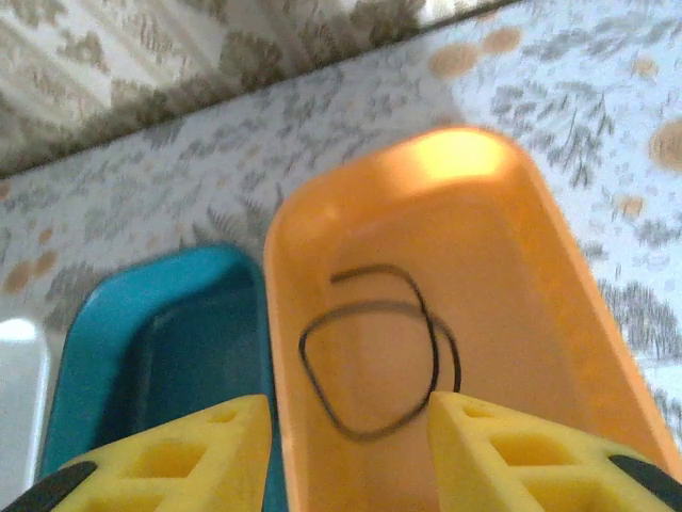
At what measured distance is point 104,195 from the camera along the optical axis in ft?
1.478

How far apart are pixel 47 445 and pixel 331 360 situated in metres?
0.188

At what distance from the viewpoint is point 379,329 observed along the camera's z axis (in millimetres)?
278

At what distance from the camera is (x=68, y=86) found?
1.414 feet

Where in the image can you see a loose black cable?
(368, 308)

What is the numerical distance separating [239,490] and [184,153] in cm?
41.4

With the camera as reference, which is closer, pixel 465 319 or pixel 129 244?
pixel 465 319

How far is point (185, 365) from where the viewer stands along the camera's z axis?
1.059 feet

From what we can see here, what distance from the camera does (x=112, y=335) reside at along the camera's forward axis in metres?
0.317

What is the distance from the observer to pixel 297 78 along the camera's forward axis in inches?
16.84

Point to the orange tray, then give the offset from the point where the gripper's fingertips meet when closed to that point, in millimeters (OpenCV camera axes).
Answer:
[501,213], offset (102, -63, 178)

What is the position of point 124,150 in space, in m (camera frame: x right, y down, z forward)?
(-0.250, -0.119, 0.469)

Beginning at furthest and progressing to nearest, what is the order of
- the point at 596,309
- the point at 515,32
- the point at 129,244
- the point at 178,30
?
the point at 129,244 → the point at 178,30 → the point at 515,32 → the point at 596,309

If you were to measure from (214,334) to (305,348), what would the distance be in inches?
4.08

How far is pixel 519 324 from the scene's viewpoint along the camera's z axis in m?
0.248

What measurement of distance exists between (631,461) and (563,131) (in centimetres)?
27.8

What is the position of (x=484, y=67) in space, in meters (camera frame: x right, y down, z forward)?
(0.113, -0.152, 0.333)

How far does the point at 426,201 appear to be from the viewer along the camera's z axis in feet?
0.958

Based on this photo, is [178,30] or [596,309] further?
[178,30]
